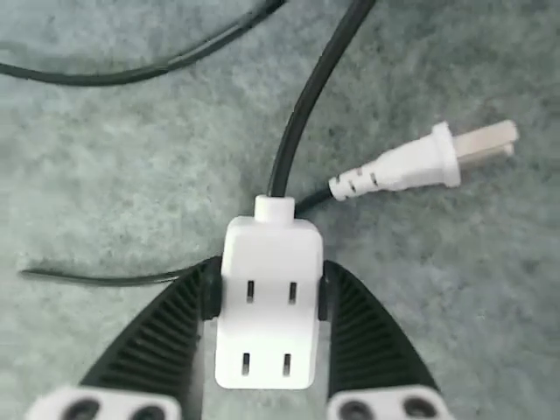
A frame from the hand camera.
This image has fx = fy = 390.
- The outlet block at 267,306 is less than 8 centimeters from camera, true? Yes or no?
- No.
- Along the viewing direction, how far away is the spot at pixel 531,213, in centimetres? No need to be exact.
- That's 13 centimeters.
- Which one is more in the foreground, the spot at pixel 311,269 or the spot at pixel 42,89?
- That would be the spot at pixel 311,269.
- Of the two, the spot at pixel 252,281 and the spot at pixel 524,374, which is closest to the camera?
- The spot at pixel 252,281 is closest.
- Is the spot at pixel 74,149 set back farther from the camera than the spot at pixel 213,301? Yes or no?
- Yes.
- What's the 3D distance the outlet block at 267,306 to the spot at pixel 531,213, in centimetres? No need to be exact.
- My estimate is 9 centimeters.
